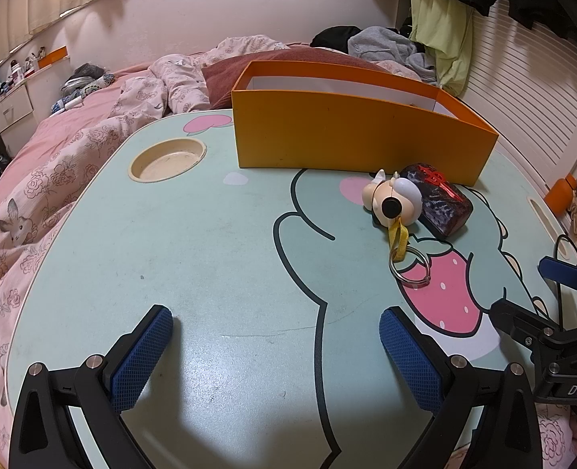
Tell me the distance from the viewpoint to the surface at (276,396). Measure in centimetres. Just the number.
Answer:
8.9
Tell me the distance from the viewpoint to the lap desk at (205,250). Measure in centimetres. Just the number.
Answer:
13.7
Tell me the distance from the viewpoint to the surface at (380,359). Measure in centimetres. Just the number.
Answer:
10.0
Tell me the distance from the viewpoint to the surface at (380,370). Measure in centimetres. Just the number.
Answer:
9.7
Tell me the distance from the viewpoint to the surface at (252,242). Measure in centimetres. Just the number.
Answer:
14.3
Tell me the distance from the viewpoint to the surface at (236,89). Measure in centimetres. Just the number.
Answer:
15.7
